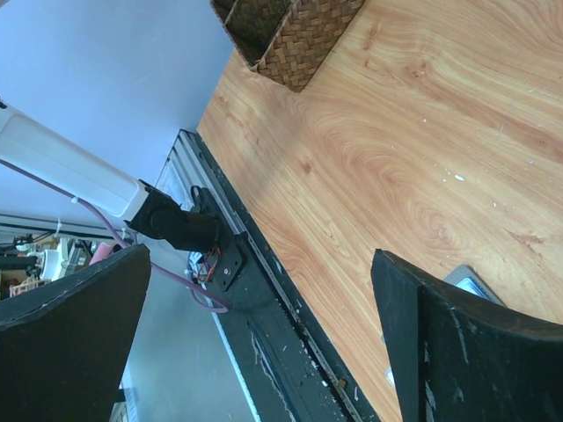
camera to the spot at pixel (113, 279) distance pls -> Around 11.5 centimetres.
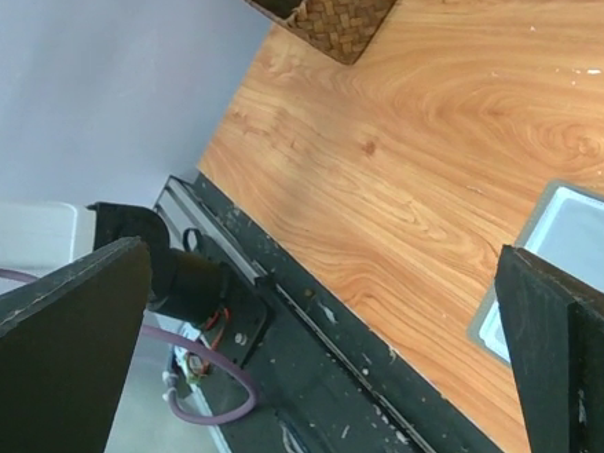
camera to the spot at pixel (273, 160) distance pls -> Around 62.9 centimetres.
